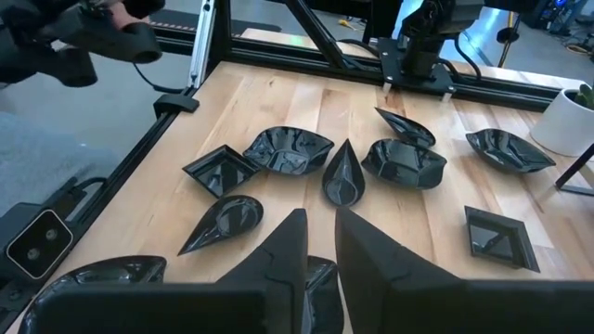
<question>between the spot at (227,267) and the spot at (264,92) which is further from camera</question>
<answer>spot at (264,92)</answer>
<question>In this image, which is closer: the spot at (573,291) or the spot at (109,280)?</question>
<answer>spot at (573,291)</answer>
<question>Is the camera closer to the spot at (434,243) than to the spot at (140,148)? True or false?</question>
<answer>true</answer>
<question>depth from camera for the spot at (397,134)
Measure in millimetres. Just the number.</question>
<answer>441</answer>
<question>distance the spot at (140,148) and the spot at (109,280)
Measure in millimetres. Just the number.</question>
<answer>187</answer>
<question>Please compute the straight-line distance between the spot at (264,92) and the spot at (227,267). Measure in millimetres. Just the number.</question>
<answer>311</answer>
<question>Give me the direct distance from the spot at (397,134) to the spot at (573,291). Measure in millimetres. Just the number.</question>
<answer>425</answer>
